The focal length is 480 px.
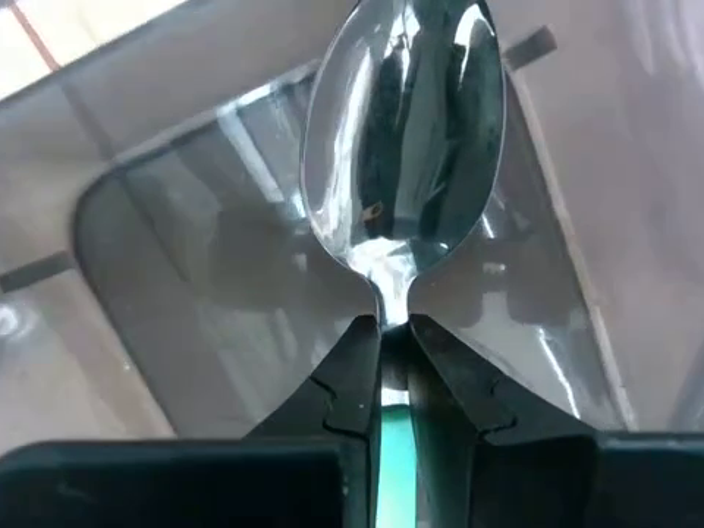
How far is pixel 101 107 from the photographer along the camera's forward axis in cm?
11.8

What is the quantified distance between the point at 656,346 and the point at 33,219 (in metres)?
0.17

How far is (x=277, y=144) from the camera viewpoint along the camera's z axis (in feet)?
0.39

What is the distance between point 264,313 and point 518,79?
8.6 cm

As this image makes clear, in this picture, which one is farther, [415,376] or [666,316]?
[666,316]

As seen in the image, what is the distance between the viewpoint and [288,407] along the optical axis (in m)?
0.07

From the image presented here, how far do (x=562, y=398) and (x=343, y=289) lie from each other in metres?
0.07

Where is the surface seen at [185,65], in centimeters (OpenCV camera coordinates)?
(-4.0, -4.8, 11.4)

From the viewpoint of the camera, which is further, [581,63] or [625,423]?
[625,423]

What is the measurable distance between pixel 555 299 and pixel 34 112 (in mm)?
140

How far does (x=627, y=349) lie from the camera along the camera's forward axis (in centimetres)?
12.5

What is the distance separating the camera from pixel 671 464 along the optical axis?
0.03 m

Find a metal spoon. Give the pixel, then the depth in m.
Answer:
(401,140), 0.093 m

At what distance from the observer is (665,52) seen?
0.349 feet

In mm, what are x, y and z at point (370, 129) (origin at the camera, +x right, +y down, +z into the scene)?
(4, -26, 93)

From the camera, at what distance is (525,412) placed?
64 mm

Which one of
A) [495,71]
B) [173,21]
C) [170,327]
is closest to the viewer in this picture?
[495,71]

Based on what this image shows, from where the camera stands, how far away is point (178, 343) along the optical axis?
0.13 m
